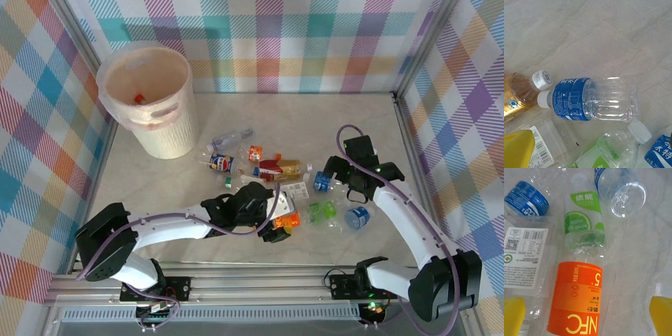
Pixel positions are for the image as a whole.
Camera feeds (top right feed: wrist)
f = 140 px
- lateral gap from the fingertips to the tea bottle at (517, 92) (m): 0.125 to the left
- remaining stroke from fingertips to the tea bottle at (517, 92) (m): 0.109
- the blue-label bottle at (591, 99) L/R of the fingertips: left
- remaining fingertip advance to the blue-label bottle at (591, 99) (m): 0.085
